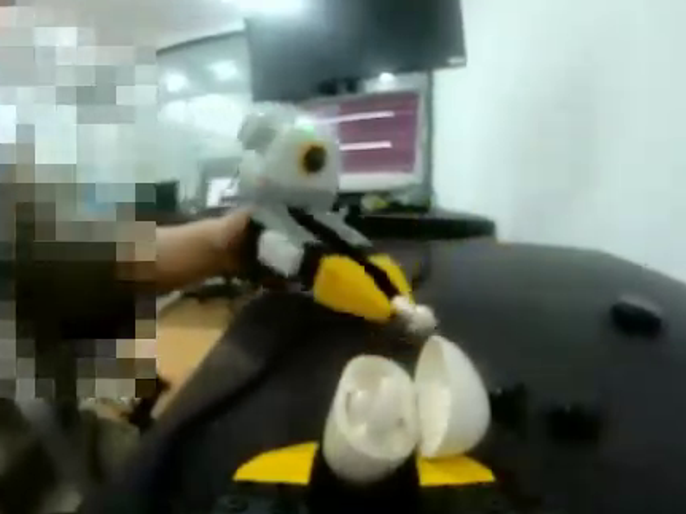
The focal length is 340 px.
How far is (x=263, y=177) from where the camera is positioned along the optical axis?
24.4 centimetres

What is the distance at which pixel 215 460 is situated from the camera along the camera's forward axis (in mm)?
107

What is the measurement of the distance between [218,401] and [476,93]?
163.2 centimetres

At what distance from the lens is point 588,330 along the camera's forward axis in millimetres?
215

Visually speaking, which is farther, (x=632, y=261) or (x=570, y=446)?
(x=632, y=261)

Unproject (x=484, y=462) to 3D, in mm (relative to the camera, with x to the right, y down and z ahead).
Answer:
(53, 77, 102)

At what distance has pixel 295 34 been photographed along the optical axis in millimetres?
784

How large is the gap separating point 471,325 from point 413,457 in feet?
0.560

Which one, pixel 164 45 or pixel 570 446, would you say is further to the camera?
pixel 164 45

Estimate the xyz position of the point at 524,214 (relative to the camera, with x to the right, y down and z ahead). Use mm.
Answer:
(636, -167, 1068)

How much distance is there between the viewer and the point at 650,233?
0.473 m

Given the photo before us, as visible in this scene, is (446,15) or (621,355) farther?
(446,15)

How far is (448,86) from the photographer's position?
1.780 meters

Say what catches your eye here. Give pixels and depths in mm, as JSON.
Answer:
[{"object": "earphone", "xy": [414, 319], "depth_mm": 189}, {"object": "white charging case", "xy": [389, 416], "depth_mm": 94}]

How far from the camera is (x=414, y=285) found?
0.353 m

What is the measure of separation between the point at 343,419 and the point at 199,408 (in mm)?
89

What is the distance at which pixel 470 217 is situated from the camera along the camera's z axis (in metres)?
1.400

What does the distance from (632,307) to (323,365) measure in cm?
27.1
